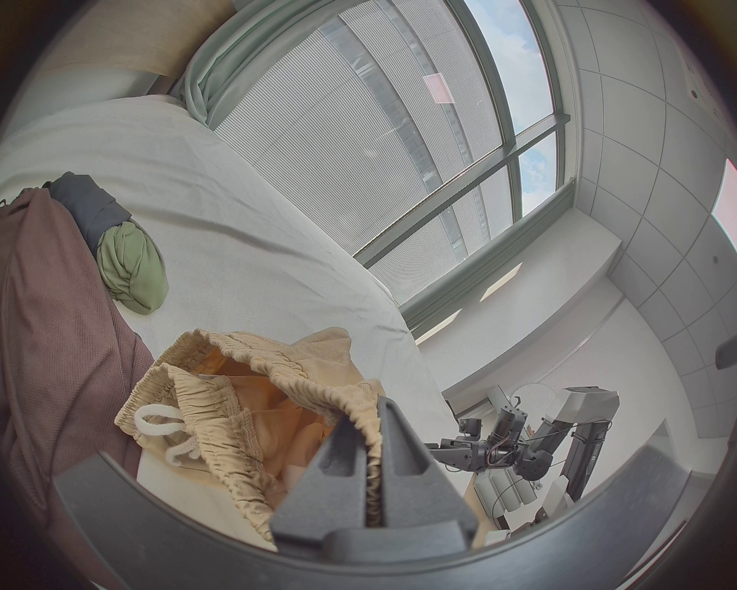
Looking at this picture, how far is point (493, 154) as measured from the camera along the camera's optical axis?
124.8 centimetres

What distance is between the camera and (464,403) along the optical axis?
2.201 m

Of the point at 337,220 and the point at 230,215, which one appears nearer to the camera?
the point at 230,215

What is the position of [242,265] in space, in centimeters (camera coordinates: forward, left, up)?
(39.0, 27.4, 6.5)

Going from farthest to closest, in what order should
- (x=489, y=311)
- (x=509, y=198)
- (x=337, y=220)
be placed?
(x=489, y=311)
(x=509, y=198)
(x=337, y=220)

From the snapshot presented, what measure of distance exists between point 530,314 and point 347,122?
2230mm

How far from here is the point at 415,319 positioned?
82.36 inches

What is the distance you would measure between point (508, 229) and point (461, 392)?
6.716ft

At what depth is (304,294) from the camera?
547 millimetres

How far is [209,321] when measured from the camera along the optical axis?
0.253 metres

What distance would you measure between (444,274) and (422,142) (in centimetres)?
123.0

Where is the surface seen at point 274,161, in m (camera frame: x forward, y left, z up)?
(0.928, 0.525, 0.748)

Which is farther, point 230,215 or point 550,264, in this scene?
point 550,264

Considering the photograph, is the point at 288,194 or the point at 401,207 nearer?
the point at 288,194

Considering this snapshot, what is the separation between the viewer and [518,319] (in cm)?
171.1

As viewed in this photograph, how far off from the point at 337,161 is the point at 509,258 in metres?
2.027

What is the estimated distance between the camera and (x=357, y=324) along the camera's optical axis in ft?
2.394

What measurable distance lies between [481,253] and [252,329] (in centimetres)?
200.6

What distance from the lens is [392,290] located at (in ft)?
6.077

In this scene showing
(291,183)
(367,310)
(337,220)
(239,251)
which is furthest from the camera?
(337,220)

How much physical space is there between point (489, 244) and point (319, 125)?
1.767 metres

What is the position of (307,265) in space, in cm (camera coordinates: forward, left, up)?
(67.7, 21.3, 10.4)

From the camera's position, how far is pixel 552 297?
157.3 cm
